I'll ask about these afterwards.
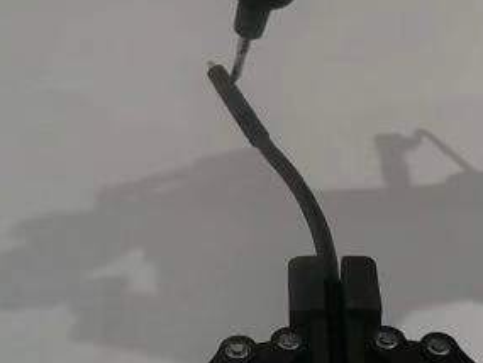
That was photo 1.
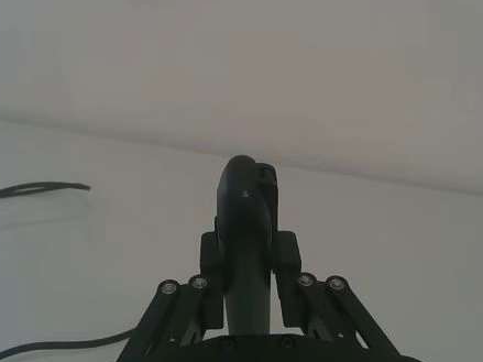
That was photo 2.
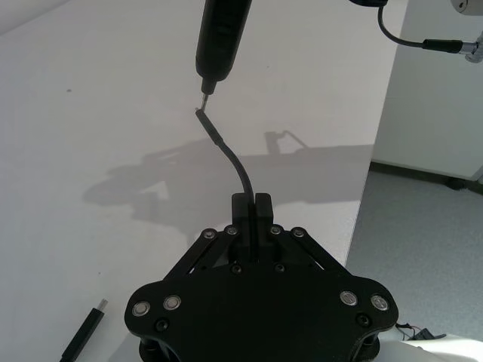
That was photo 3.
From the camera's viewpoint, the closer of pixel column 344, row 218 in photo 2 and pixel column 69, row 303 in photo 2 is pixel column 69, row 303 in photo 2.
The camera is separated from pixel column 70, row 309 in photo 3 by 24.4 cm.
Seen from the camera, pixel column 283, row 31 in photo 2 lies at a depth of 56.2 cm.
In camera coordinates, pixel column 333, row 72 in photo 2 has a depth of 57.0 cm.
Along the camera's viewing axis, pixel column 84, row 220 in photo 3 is 29.0 cm out.
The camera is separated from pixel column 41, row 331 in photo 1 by 29.4 cm.
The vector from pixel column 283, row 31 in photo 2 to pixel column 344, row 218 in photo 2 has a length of 25.4 cm.
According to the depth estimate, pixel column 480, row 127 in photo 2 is 55.1 cm from the camera.
